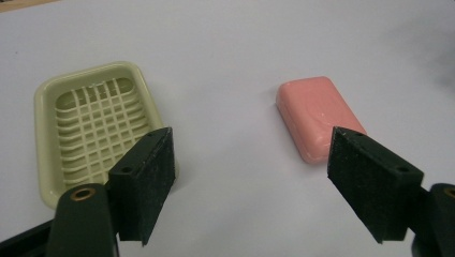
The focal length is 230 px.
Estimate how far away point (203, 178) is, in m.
0.187
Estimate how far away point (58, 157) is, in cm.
16.5
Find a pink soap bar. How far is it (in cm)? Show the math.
Position in the image: (313, 108)
Edges: (290, 131), (341, 96)
Apparent size = √((341 - 290)² + (131 - 96)²) = 62 px
Actual size ≈ 5.6 cm
Depth = focal length × actual size / apparent size = 230 × 5.6 / 62 = 20.8 cm
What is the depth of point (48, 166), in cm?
15.3
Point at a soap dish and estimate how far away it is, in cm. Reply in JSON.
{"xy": [97, 114], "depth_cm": 19.8}
